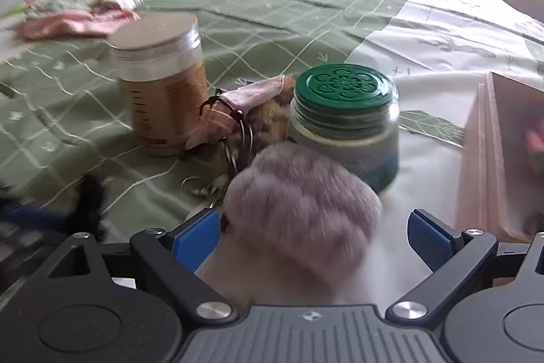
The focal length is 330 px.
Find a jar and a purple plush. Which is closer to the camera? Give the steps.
Jar: at (343, 107), depth ~ 19.0 cm
Purple plush: at (296, 202), depth ~ 15.8 cm
Compare the depths: 15.8 < 19.0
Closer to the camera: purple plush
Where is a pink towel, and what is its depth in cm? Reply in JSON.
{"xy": [71, 22], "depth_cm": 46.6}
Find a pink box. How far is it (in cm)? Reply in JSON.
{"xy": [501, 191], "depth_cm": 15.0}
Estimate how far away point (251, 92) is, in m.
0.26
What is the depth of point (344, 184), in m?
0.17
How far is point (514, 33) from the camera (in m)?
0.67
